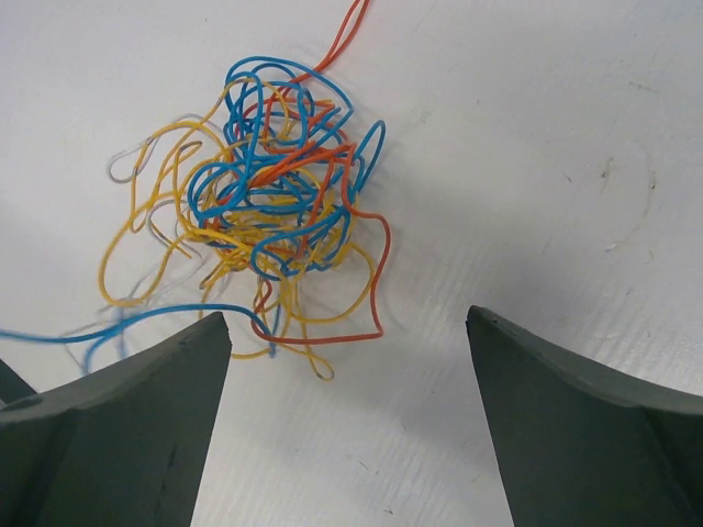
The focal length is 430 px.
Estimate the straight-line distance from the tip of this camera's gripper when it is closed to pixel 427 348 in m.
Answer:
0.048

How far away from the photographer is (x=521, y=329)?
121 millimetres

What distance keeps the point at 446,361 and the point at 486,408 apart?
0.045m

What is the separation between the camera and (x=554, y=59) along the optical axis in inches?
6.91

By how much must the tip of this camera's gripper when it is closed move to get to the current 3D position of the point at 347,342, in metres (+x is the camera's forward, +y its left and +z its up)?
(0.042, 0.001, -0.015)

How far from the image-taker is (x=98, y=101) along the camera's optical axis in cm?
25.7

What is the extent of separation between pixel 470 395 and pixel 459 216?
74 mm

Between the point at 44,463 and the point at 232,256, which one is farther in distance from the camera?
the point at 232,256

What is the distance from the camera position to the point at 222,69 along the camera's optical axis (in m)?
0.229

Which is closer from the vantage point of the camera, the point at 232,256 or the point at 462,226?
the point at 462,226

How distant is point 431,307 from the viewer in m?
0.182

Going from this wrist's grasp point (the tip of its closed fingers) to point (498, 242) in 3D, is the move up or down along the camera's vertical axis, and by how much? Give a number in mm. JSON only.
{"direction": "up", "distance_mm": 29}

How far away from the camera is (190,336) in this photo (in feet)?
0.390

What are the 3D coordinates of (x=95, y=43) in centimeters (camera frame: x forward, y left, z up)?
(26.3, 16.0, 14.0)

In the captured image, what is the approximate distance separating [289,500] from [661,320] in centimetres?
17.0

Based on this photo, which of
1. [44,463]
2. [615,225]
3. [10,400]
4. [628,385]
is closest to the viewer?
[44,463]

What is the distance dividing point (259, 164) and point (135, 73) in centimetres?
14.4

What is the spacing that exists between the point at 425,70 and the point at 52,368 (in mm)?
262

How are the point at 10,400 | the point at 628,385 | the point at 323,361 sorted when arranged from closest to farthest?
the point at 628,385 < the point at 323,361 < the point at 10,400

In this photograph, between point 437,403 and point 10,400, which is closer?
point 437,403

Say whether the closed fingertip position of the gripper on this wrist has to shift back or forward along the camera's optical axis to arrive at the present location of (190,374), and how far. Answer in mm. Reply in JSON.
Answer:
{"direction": "back", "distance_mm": 37}

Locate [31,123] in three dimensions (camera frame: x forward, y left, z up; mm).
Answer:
(275, 208, 95)

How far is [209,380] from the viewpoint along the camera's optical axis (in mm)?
127

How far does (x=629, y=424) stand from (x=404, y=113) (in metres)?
0.162

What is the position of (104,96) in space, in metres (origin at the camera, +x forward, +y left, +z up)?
(0.256, 0.150, 0.105)

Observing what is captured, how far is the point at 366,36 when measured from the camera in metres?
0.204

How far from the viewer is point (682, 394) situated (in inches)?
2.95
